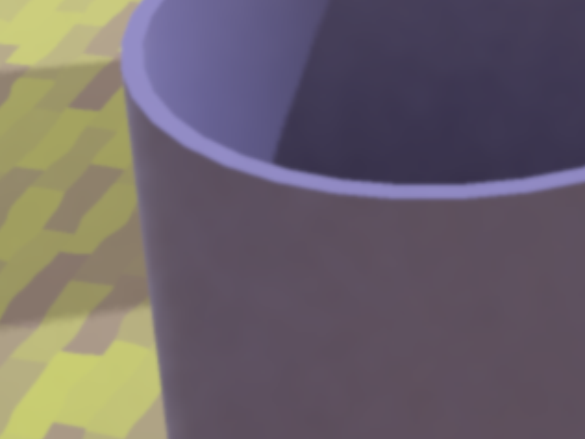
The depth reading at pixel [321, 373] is 31.9 cm.
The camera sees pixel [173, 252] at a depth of 33.0 cm.
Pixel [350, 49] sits 38.4 cm from the camera.
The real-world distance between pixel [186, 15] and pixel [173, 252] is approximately 4.4 cm.
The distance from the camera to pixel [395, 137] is 39.4 cm.
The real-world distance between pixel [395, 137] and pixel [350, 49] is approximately 1.8 cm.
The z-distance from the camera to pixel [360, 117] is 39.1 cm.
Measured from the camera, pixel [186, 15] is 35.9 cm away.
